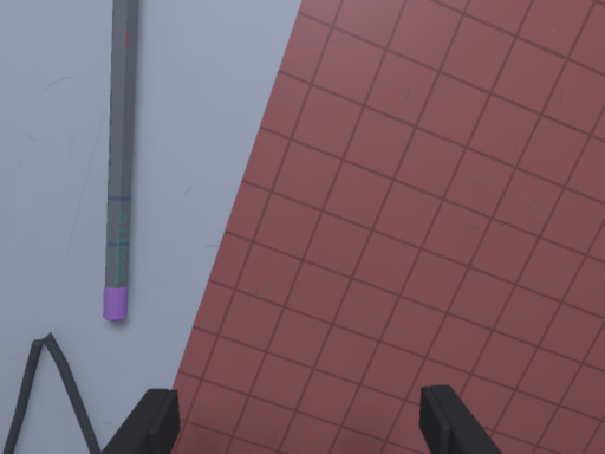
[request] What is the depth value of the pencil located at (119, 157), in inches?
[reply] 5.8 in
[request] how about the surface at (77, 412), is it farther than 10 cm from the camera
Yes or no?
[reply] Yes
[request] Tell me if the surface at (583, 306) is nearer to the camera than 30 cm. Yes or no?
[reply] Yes
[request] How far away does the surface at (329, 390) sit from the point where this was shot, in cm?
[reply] 17.4 cm
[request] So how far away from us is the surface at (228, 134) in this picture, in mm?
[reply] 153 mm
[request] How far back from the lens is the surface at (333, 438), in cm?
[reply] 17.8 cm
